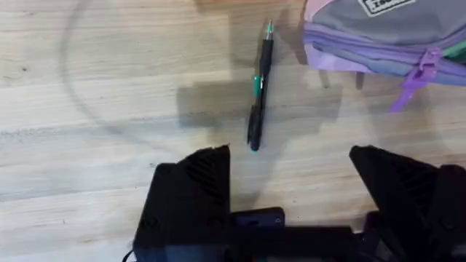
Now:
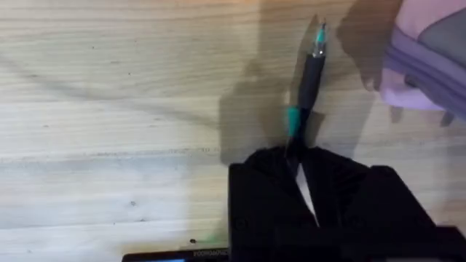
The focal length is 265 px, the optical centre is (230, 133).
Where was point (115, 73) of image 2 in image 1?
[149, 58]
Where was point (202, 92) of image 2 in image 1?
[201, 69]
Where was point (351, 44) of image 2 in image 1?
[285, 35]
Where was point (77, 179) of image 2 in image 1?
[115, 142]
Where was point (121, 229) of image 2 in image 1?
[142, 193]
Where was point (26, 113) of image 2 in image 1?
[91, 88]
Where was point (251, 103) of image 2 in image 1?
[232, 76]
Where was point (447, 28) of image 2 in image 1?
[322, 12]
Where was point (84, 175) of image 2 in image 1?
[120, 139]
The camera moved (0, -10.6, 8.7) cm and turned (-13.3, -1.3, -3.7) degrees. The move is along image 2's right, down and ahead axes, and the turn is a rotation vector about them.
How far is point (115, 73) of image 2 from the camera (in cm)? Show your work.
In image 1: (149, 58)
Lens distortion: small
Corrected for the turn = (149, 58) rotated by (13.3, 1.3, 3.7) degrees = (155, -19)
Disparity in y = -19 - 73 = -92 px
Pixels from centre = -19 - 133 = -152 px
Depth = (focal length * move down - pixels from centre * move ahead) / disparity = (265 * (-10.6) - (-152) * 8.7) / (-92) = (-2809 - (-1322.4)) / (-92) = -1486.6 / (-92) = 16.2 cm
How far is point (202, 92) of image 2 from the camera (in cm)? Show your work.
In image 1: (201, 69)
Lens distortion: small
Corrected for the turn = (201, 69) rotated by (13.3, 1.3, 3.7) degrees = (211, -3)
Disparity in y = -3 - 92 = -95 px
Pixels from centre = -3 - 133 = -136 px
Depth = (focal length * move down - pixels from centre * move ahead) / disparity = (265 * (-10.6) - (-136) * 8.7) / (-95) = (-2809 - (-1183.2)) / (-95) = -1625.8 / (-95) = 17.1 cm
